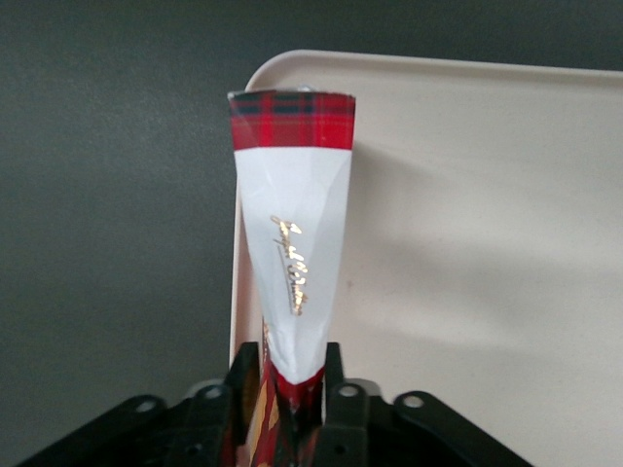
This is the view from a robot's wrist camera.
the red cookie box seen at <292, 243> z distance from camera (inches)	4.7
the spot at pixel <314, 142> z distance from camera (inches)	4.7
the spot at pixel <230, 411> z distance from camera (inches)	4.3
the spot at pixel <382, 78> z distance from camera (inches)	8.2
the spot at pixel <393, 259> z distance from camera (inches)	8.8
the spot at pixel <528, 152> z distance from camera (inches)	8.3
